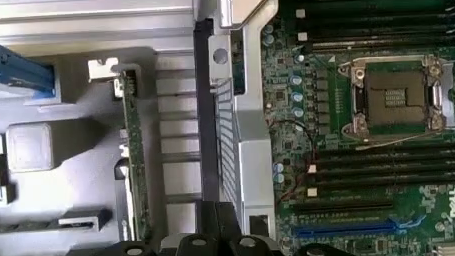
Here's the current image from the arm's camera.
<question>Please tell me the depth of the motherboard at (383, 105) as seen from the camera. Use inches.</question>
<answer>It's roughly 14.0 inches from the lens.</answer>
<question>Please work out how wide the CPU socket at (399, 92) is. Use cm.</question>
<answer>I'd estimate 8.3 centimetres.</answer>
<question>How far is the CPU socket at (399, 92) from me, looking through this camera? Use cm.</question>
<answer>Maybe 35.5 centimetres.</answer>
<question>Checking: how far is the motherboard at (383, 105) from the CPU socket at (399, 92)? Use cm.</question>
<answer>It comes to 1.9 centimetres.</answer>
